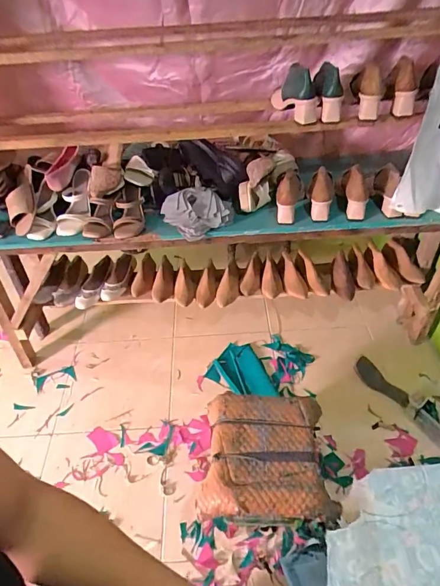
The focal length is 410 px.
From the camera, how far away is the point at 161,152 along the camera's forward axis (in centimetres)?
137.3

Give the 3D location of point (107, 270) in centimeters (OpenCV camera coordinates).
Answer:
(-45.2, -9.2, 163.3)

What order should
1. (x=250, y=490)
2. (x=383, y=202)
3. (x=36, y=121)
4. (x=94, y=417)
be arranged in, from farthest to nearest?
1. (x=94, y=417)
2. (x=36, y=121)
3. (x=383, y=202)
4. (x=250, y=490)

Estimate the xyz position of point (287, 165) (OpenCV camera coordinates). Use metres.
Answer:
(0.209, -0.393, 1.249)

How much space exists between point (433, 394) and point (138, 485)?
1057 mm

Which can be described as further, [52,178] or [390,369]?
[390,369]

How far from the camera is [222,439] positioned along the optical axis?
1.090 metres

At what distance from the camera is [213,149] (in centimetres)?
121.9

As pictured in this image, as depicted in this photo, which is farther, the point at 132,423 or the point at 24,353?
the point at 24,353

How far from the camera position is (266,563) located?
110.0 cm

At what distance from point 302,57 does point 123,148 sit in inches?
26.54

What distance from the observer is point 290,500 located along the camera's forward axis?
96.9cm

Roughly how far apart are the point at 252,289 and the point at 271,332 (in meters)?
0.271

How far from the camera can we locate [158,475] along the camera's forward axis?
1.299 metres

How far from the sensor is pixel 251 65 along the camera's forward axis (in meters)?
1.315

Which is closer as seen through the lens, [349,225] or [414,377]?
[349,225]

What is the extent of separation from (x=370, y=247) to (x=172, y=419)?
3.339 feet

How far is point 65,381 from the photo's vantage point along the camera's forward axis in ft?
5.232

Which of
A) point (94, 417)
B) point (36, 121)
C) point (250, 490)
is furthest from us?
point (94, 417)

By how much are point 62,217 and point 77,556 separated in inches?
41.65

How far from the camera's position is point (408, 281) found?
1531mm

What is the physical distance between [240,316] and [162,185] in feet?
2.364

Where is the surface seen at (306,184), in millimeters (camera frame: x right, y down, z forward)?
(270, -342, 1272)
